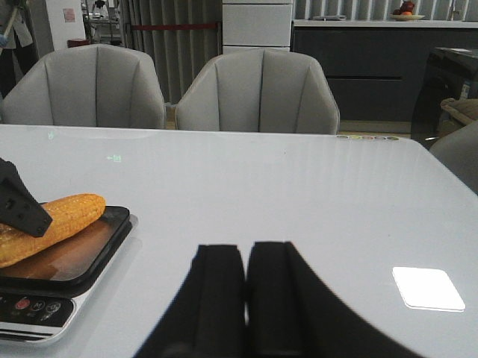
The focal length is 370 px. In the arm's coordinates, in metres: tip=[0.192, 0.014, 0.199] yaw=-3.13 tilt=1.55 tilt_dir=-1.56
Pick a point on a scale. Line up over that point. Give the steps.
Scale: at (75, 264)
Going straight down, the gripper lands at: (246, 271)
Error right in the image ≈ -0.166 m
Error up in the image ≈ 0.204 m
Image right, in the arm's axes = (cos(yaw), sin(yaw)) = (cos(-3.13), sin(-3.13)) = (-1.000, -0.012)
Image up, in the arm's axes = (-sin(yaw), cos(yaw)) = (0.012, -1.000)
Move = error right × image right + error up × image up = -0.166 × (-1.000, -0.012) + 0.204 × (0.012, -1.000) = (0.168, -0.202) m
Goal = tip + move = (0.192, 0.014) + (0.168, -0.202) = (0.360, -0.188) m
Length of the move = √(0.168² + (-0.202)²) = 0.263 m
Lined up to begin with (within 0.02 m)? 0.263 ≥ 0.02, so no
